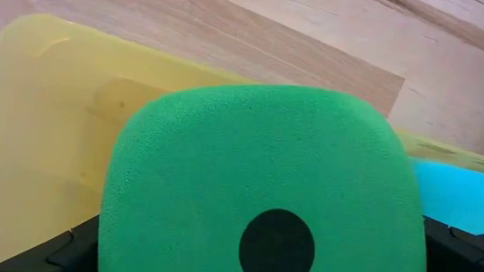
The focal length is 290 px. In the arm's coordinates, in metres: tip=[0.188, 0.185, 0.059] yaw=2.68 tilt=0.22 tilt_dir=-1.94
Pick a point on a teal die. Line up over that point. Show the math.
Teal die: pixel (469, 196)
Spot straight below the gripper: (258, 208)
Error right in the picture ≈ 0.073 m
Error up in the picture ≈ 0.006 m
Picture right, in the arm's axes = (cos(yaw), sin(yaw)) = (cos(2.68), sin(2.68)) = (-0.895, 0.445)
Picture up, in the arm's axes = (-sin(yaw), cos(yaw)) = (-0.445, -0.895)
Move = error right × picture right + error up × picture up = 0.073 × (-0.895, 0.445) + 0.006 × (-0.445, -0.895) = (-0.068, 0.027) m
Goal = tip + move = (0.188, 0.185) + (-0.068, 0.027) = (0.120, 0.212) m
Distance to move = √((-0.068)² + 0.027²) = 0.073 m
Lined up to begin with (within 0.02 m)? 0.073 ≥ 0.02, so no
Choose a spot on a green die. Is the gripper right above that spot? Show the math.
Green die: pixel (258, 205)
Spot straight below the gripper: (258, 208)
Error right in the picture ≈ -0.004 m
Error up in the picture ≈ 0.015 m
Picture right, in the arm's axes = (cos(yaw), sin(yaw)) = (cos(2.68), sin(2.68)) = (-0.895, 0.445)
Picture up, in the arm's axes = (-sin(yaw), cos(yaw)) = (-0.445, -0.895)
Move = error right × picture right + error up × picture up = -0.004 × (-0.895, 0.445) + 0.015 × (-0.445, -0.895) = (-0.003, -0.015) m
Goal = tip + move = (0.188, 0.185) + (-0.003, -0.015) = (0.185, 0.170) m
Distance to move = √((-0.003)² + (-0.015)²) = 0.015 m
Lined up (within 0.02 m)? 0.015 < 0.02, so yes
